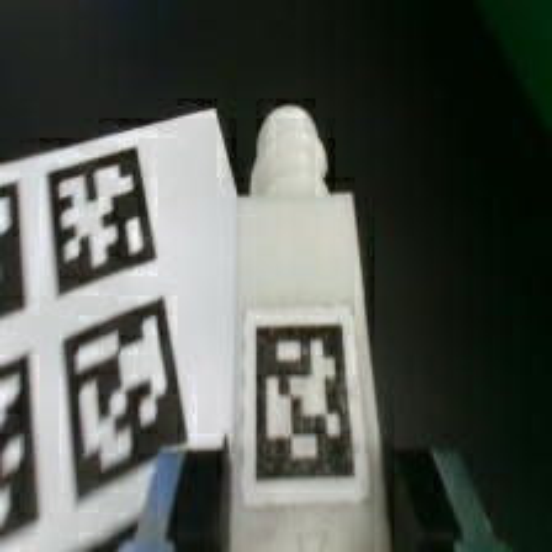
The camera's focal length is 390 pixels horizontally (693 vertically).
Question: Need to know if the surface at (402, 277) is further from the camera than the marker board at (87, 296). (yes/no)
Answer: Yes

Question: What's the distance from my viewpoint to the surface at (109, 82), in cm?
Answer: 24.1 cm, roughly.

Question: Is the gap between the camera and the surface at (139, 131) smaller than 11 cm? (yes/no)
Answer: No

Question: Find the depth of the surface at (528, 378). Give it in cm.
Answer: I'd estimate 22.1 cm.

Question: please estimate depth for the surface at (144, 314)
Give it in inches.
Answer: Maybe 7.6 in.

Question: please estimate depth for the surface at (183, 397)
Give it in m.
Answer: Close to 0.183 m.

